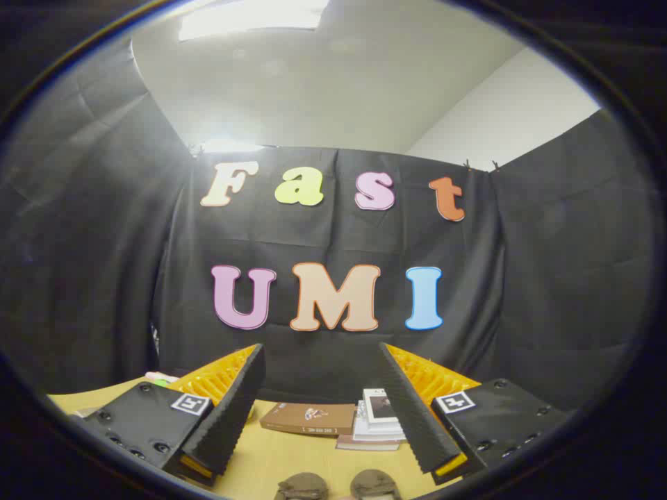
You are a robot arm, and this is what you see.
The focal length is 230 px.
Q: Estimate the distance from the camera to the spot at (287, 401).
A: ~28.9 inches
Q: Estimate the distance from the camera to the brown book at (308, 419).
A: ~18.8 inches
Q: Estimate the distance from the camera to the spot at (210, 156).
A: ~46.8 inches
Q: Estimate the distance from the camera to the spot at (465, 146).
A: ~60.1 inches
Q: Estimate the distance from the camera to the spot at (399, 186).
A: ~42.3 inches
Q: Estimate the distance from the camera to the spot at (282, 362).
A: ~31.6 inches
